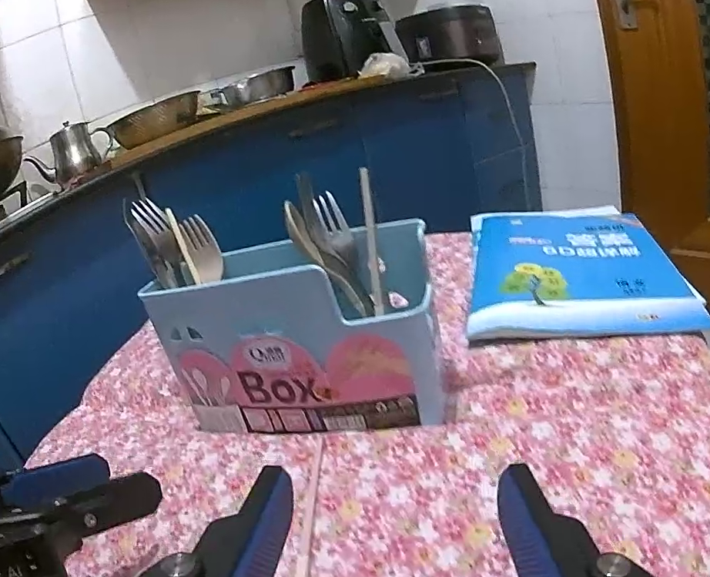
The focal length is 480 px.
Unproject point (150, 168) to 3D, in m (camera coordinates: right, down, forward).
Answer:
(-0.327, -0.200, 0.693)

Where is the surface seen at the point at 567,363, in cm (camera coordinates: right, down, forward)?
(14.5, 4.9, 29.7)

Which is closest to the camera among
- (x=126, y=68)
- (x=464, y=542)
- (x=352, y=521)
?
(x=464, y=542)

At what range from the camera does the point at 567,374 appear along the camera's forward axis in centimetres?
29.2

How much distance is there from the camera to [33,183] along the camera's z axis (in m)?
0.94

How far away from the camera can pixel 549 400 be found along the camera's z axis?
280 millimetres

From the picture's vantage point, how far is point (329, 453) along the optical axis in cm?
27.4

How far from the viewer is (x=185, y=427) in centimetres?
35.7

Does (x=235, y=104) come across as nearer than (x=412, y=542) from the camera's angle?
No

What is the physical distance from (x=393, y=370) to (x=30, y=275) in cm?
60.0

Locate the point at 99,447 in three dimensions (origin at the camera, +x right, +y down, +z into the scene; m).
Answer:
(-0.218, 0.125, 0.340)

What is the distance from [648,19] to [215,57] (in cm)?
118.8

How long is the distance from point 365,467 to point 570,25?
1474 mm

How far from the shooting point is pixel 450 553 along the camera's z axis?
189mm

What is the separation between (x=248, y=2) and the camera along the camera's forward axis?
1241 millimetres

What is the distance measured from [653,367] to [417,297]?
167mm

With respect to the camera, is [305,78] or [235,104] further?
[305,78]

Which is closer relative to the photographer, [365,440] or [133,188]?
[365,440]

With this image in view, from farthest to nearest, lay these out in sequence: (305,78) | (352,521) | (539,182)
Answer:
(539,182), (305,78), (352,521)

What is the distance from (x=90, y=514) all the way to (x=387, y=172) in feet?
3.22

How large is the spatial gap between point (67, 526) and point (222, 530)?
90 mm

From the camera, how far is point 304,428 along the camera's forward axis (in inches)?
11.83

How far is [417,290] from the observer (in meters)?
0.30
